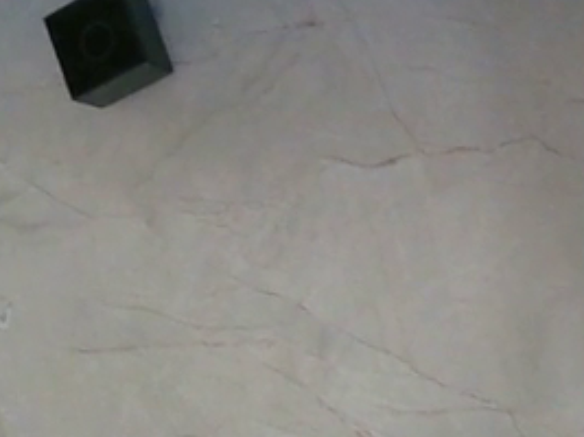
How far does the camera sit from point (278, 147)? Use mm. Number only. 296
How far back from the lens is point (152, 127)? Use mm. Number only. 312
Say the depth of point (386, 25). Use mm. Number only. 285
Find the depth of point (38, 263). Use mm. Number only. 326
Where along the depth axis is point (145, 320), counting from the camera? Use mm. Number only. 311
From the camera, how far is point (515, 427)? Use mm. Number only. 266
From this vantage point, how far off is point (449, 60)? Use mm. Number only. 277
